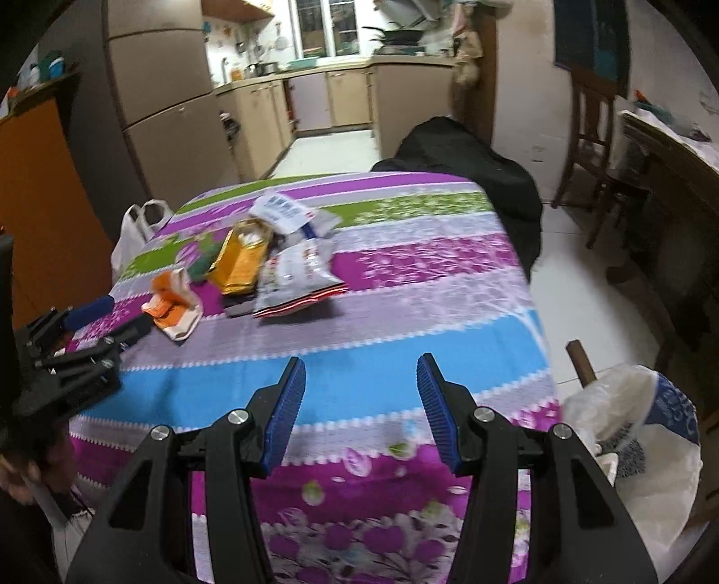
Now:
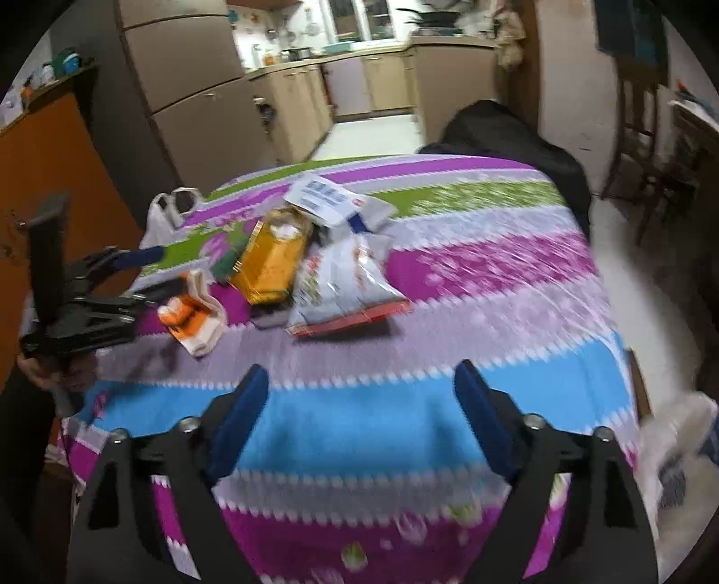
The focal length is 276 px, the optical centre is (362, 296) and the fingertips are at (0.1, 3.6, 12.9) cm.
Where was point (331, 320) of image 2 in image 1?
[286, 303]
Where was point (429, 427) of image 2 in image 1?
[366, 384]
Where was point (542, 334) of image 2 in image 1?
[459, 313]
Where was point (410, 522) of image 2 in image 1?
[356, 460]
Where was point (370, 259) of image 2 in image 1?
[317, 256]
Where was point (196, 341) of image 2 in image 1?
[177, 329]
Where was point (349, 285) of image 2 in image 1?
[300, 276]
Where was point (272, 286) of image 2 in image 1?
[241, 281]
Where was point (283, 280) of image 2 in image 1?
[249, 276]
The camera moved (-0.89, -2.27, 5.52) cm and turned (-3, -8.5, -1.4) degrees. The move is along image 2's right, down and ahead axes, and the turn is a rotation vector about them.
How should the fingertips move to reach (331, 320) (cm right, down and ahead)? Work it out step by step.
Same point in image 1: (286, 303)
Lens distortion: small
Corrected for the turn = (286, 303) rotated by (3, 8.5, 1.4) degrees = (329, 287)
Parallax in y = 287 - 320 = -33 px
Pixels from centre = 287 - 296 = -9 px
Depth = (focal length * move down - pixels from centre * move ahead) / parallax = (276 * (-2.27) - (-9) * 5.52) / (-33) = (-626.52 - (-49.68)) / (-33) = -576.84 / (-33) = 17.5 cm
Right of the camera = (x - centre x) * depth / focal length = (331 - 362) * 17.5 / 276 = -2.0 cm
Down from the camera = (y - centre y) * depth / focal length = (320 - 296) * 17.5 / 276 = 1.5 cm
From the fingertips = (right, down, depth) - fingertips = (-2.0, 1.5, 17.5) - (0.1, 3.6, 12.9) = (-2.1, -2.1, 4.6) cm
If I closed now, would that point be between the fingertips? no
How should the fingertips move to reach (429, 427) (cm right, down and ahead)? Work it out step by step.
Same point in image 1: (366, 384)
Lens distortion: too large to triangulate
Estimated depth ~ 14.6 cm
Right of the camera ~ 3.9 cm
Down from the camera ~ 7.7 cm
From the fingertips = (right, down, depth) - fingertips = (3.9, 7.7, 14.6) - (0.1, 3.6, 12.9) = (3.8, 4.1, 1.7) cm
If I closed now, would that point be between the fingertips? no
